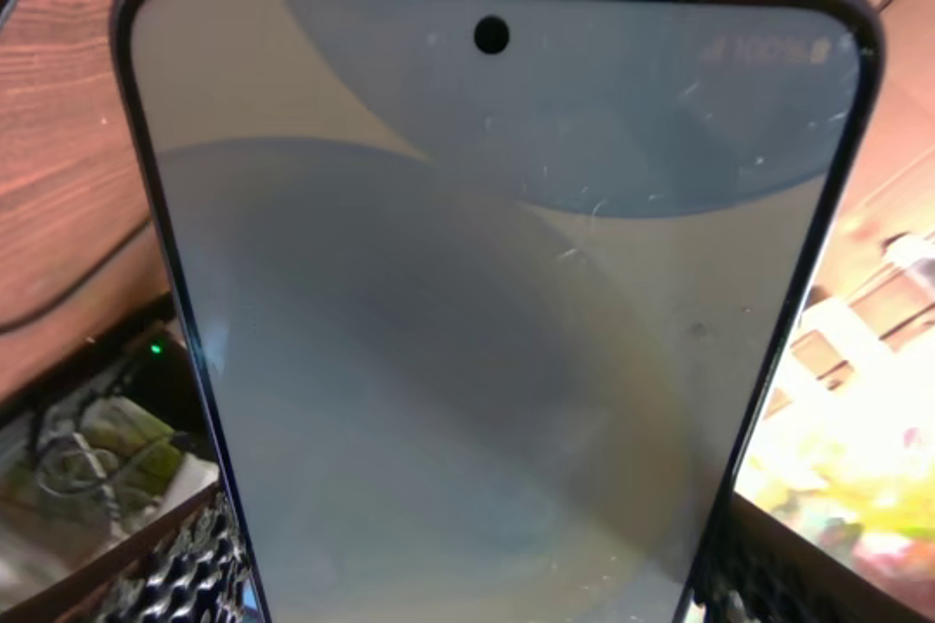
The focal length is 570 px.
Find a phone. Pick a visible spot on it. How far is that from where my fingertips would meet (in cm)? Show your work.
Where the fingertips would meet: pixel (474, 511), depth ≈ 9.5 cm
Phone: pixel (496, 192), depth ≈ 6.0 cm
Ahead = object depth - fingertip depth = 6.0 - 9.5 = -3.5 cm
Right of the fingertips ≈ 0.3 cm
Down from the fingertips ≈ -4.6 cm
Total distance = √(ahead² + right² + down²) = √((-3.5)² + 0.3² + (-4.6)²) = 5.8 cm
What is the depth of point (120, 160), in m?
0.333
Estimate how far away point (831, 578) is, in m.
0.064
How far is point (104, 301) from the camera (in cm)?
42.8
